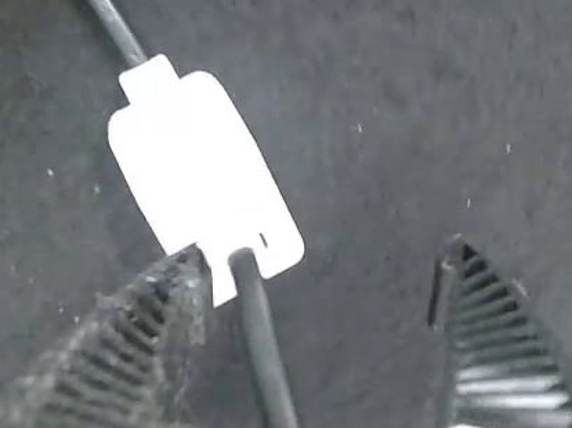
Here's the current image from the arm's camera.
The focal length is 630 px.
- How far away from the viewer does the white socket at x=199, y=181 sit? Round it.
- 13 centimeters
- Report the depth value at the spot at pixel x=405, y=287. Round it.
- 19 centimeters
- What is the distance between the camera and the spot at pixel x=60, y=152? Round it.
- 14 centimeters
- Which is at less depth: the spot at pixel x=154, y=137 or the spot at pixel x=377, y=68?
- The spot at pixel x=154, y=137
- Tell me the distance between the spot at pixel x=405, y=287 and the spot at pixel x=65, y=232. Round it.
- 10 centimeters
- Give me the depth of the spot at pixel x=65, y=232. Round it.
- 15 centimeters
